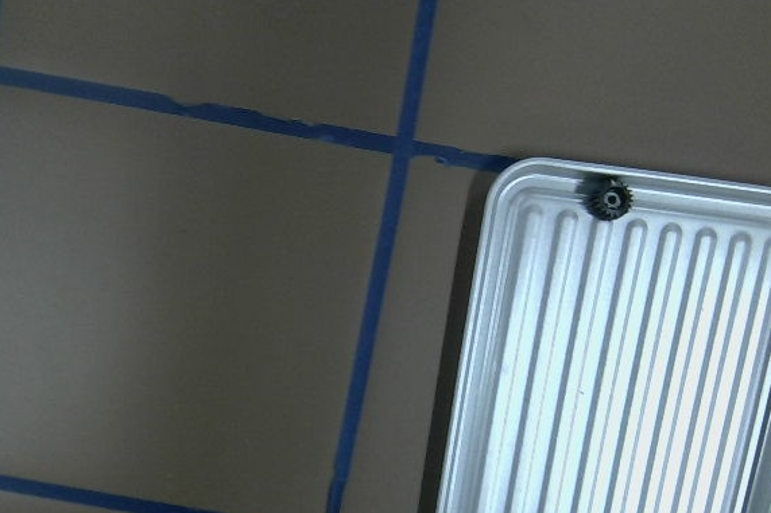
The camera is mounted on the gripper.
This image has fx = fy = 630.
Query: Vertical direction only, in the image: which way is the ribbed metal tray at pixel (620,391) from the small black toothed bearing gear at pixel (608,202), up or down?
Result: down
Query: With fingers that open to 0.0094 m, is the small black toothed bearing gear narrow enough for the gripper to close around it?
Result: no
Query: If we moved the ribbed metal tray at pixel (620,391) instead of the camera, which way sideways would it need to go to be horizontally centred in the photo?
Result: left
